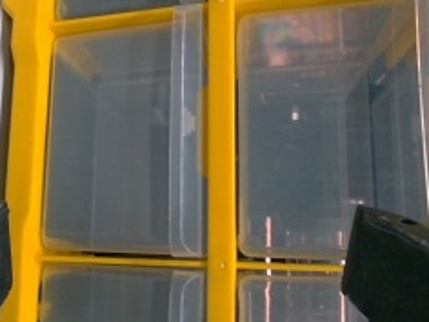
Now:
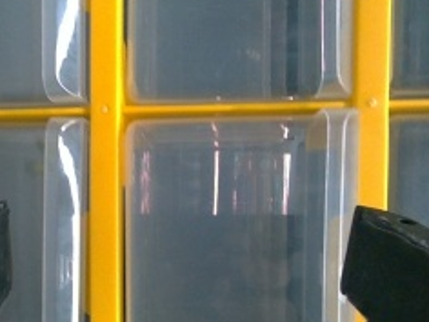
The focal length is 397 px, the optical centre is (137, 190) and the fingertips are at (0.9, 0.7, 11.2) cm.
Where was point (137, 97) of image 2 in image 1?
[248, 251]
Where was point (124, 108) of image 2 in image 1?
[238, 264]
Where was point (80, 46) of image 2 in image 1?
[200, 211]
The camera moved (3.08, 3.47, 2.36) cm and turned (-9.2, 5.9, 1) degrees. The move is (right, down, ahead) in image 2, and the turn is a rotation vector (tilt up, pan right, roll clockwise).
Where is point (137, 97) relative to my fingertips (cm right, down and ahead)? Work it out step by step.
Same point in image 1: (248, 251)
Lens distortion: small
Without the rotation = (248, 251) rotated by (9.2, -5.9, -1) degrees = (204, 185)
Parallax in y = 185 − 97 = 88 px
Pixels from centre = 185 − 190 = -5 px
Depth = (focal length × move down − pixels from centre × move ahead) / parallax = (397 × 3.47 − (-5) × 2.36) / 88 = (1377.59 − (-11.8)) / 88 = 1389.39 / 88 = 15.8 cm
Right of the camera = (x − centre x) × depth / focal length = (137 − 137) × 15.8 / 397 = 0.0 cm
Down from the camera = (y − centre y) × depth / focal length = (97 − 190) × 15.8 / 397 = -3.7 cm
From the fingertips = (right, down, depth) − fingertips = (0.0, -3.7, 15.8) − (0.9, 0.7, 11.2) = (-0.9, -4.4, 4.6) cm
Between the fingers? no
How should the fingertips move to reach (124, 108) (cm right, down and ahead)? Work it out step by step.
Same point in image 1: (238, 264)
Lens distortion: small
Without the rotation = (238, 264) rotated by (9.2, -5.9, -1) degrees = (195, 197)
Parallax in y = 197 − 108 = 89 px
Pixels from centre = 197 − 190 = 7 px
Depth = (focal length × move down − pixels from centre × move ahead) / parallax = (397 × 3.47 − 7 × 2.36) / 89 = (1377.59 − 16.52) / 89 = 1361.07 / 89 = 15.3 cm
Right of the camera = (x − centre x) × depth / focal length = (124 − 137) × 15.3 / 397 = -0.5 cm
Down from the camera = (y − centre y) × depth / focal length = (108 − 190) × 15.3 / 397 = -3.2 cm
From the fingertips = (right, down, depth) − fingertips = (-0.5, -3.2, 15.3) − (0.9, 0.7, 11.2) = (-1.4, -3.9, 4.1) cm
Between the fingers? no
